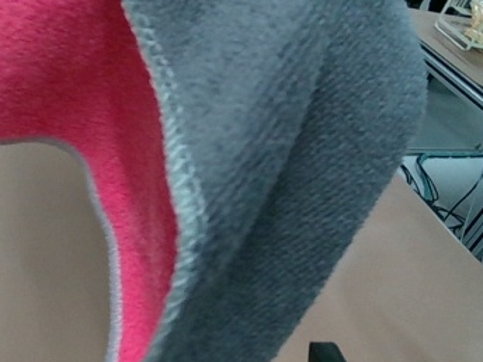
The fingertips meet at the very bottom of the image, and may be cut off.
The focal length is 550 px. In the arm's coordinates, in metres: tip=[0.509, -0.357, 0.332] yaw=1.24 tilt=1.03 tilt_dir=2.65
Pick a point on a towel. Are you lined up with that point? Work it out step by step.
Towel: at (250, 153)
Going straight down, the gripper lands at: (149, 350)
Gap right in the picture: about 0.006 m
Gap up in the picture: about 0.003 m
Picture right, in the arm's axes = (cos(yaw), sin(yaw)) = (cos(1.24), sin(1.24)) = (0.325, 0.946)
Picture up, in the arm's axes = (-sin(yaw), cos(yaw)) = (-0.946, 0.325)
Move = gap right * picture right + gap up * picture up = 0.006 * (0.325, 0.946) + 0.003 * (-0.946, 0.325) = (-0.001, 0.007) m
Target = tip + move = (0.509, -0.357) + (-0.001, 0.007) = (0.508, -0.350) m
Length of the move = sqrt((-0.001)^2 + 0.007^2) = 0.007 m
Lined up (within 0.02 m)? 0.007 < 0.02, so yes
